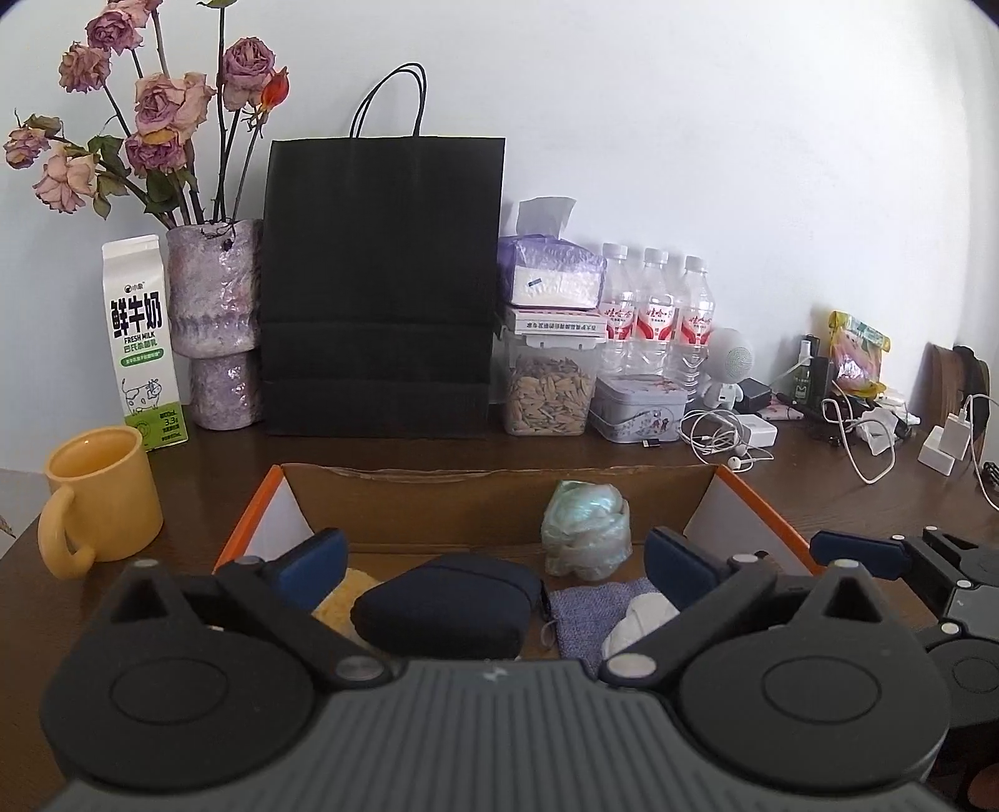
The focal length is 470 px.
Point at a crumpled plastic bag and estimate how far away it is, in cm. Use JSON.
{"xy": [584, 528], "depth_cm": 28.8}
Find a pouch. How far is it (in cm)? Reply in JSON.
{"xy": [447, 599], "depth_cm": 18.3}
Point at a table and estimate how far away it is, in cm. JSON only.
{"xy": [206, 474], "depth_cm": 39.9}
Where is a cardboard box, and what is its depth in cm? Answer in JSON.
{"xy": [499, 500], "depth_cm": 32.1}
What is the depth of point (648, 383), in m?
0.559
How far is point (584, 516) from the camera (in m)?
0.294
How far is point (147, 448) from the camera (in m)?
0.415
